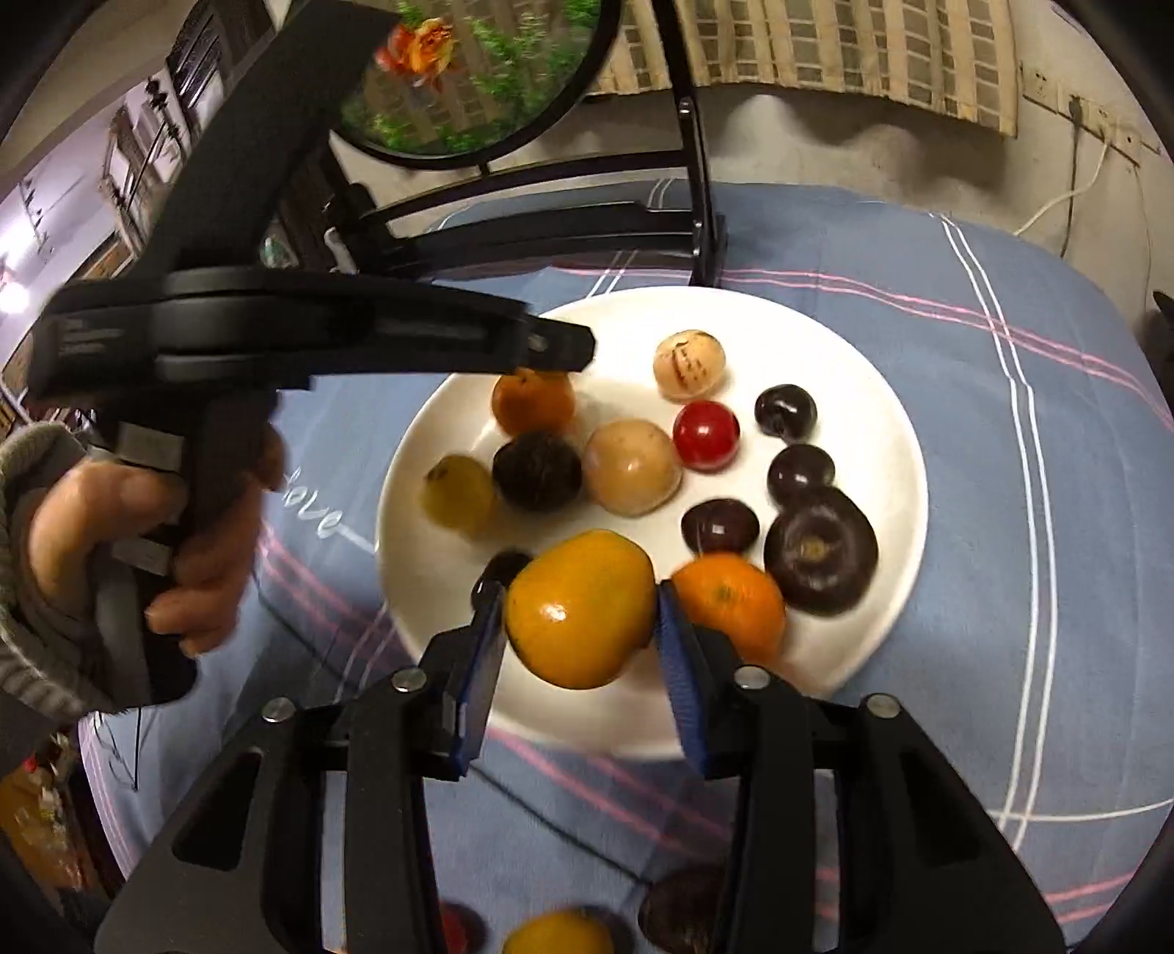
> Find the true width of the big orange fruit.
about 4.2 cm
